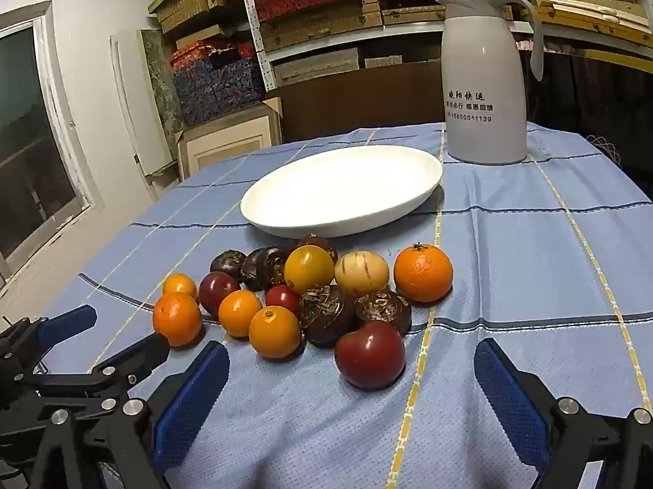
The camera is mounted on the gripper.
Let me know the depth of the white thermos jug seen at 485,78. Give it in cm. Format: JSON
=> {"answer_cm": 35.0}
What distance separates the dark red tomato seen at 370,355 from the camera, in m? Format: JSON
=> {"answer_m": 0.158}
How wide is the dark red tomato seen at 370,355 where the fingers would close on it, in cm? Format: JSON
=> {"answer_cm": 3.9}
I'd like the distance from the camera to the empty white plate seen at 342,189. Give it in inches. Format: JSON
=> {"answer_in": 16.4}
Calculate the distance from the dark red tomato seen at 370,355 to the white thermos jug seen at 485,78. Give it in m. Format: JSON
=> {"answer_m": 0.403}
